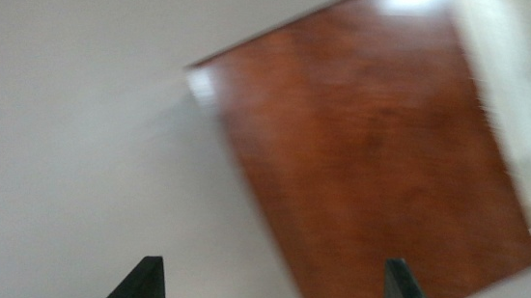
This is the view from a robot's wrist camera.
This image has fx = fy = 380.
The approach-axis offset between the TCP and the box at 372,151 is 21.4 centimeters.
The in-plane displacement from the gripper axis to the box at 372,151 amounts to 8.5 centimeters to the right and 2.8 centimeters up.
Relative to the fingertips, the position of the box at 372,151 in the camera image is higher.
